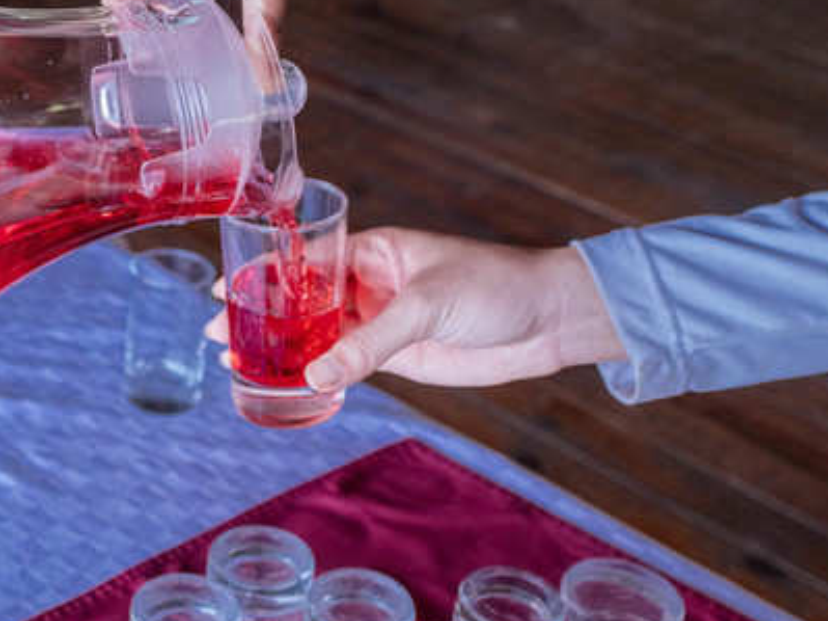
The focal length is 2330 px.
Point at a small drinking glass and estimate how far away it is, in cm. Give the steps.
Pixel: (285, 306)
Endpoints: (272, 426), (308, 181)
Size in pixels = sqrt((308 - 272)**2 + (426 - 181)**2) = 248 px
True size ~ 10.9 cm
Depth = focal length * true size / size in pixels = 2330 * 10.9 / 248 = 102.4 cm
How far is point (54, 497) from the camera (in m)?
1.196
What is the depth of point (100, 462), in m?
1.228
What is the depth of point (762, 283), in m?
1.111
